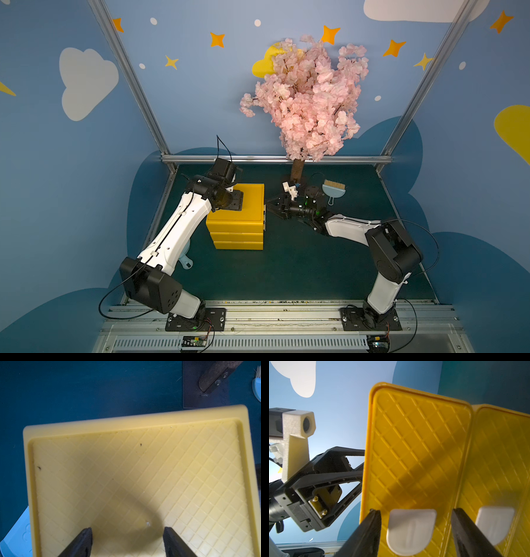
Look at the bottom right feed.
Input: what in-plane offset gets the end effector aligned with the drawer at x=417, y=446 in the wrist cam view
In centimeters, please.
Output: left by 0.1 cm, up by 4.7 cm
